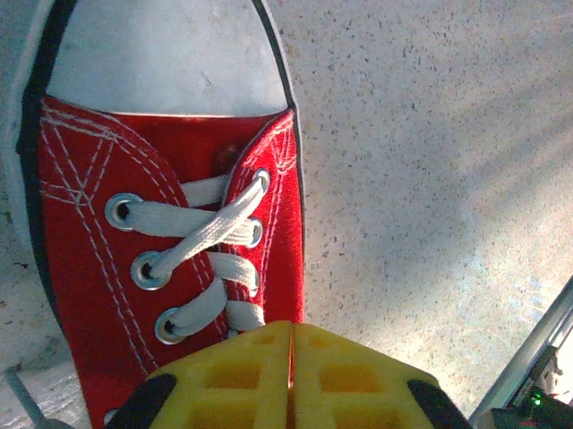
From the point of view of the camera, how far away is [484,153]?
0.928ft

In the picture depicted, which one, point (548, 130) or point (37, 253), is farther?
point (548, 130)

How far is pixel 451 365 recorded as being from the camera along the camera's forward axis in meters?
0.289

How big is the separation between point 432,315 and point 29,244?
0.256m

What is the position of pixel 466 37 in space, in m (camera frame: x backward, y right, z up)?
(-0.247, 0.129, 0.126)

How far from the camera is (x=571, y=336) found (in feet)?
1.670

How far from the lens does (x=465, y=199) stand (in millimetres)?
271

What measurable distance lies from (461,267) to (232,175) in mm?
245

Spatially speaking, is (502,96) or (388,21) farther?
(502,96)

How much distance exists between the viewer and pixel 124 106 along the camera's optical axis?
7.9 centimetres

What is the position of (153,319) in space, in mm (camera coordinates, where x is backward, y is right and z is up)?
(-88, -34, -27)

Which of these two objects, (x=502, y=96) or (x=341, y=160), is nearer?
(x=341, y=160)

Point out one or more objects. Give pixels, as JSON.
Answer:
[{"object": "crossed white laces", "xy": [210, 233]}]

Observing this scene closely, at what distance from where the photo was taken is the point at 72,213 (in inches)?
3.20

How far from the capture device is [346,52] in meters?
0.178

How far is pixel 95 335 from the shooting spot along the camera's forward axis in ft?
0.286

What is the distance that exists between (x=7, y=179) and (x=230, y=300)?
6.2 cm
